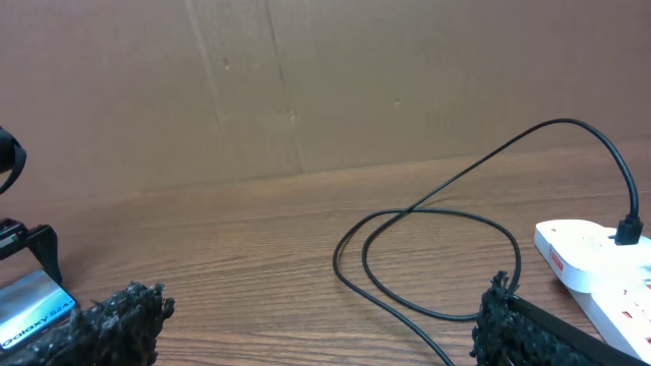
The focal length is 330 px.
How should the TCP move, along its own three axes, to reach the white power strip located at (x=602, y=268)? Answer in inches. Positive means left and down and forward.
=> -8.4, 3.7, 5.1
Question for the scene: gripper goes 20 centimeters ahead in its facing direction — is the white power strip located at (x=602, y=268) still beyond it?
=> No.
